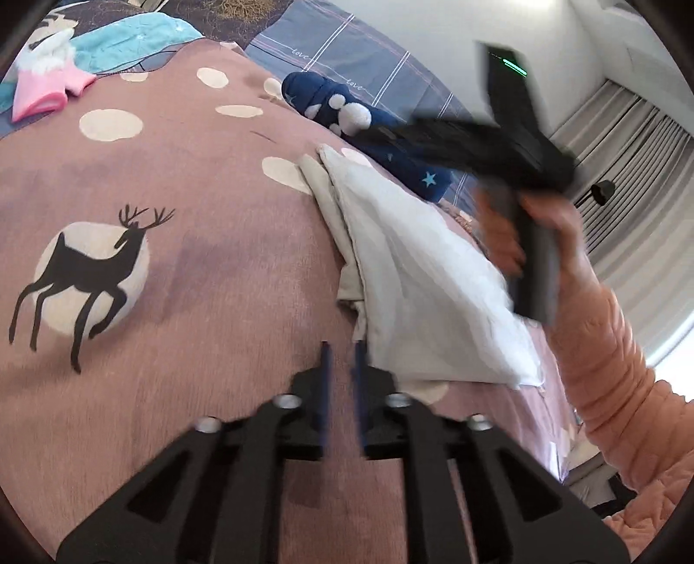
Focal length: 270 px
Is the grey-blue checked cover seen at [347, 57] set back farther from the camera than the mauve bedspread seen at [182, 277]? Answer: yes
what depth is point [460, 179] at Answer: 1216 mm
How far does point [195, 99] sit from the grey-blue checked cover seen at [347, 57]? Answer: 857 mm
